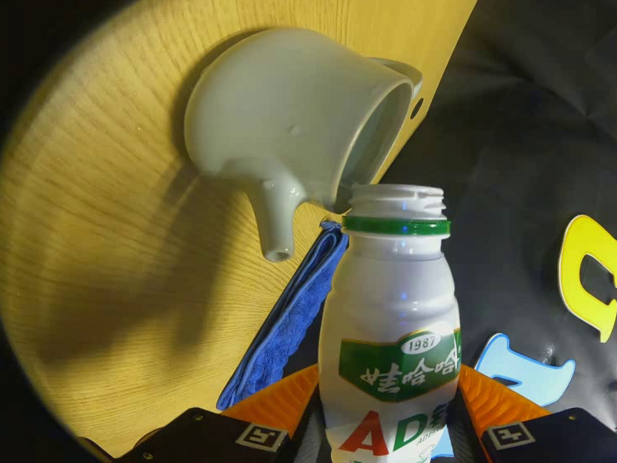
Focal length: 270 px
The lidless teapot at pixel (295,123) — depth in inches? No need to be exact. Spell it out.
Two inches.

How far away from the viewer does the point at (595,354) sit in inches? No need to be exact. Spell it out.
Ten inches.

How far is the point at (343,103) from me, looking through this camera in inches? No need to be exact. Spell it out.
Two inches.

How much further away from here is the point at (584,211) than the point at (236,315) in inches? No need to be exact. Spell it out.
Six inches.

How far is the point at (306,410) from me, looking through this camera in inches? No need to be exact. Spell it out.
Three inches.

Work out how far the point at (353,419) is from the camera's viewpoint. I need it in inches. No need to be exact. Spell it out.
Three inches.

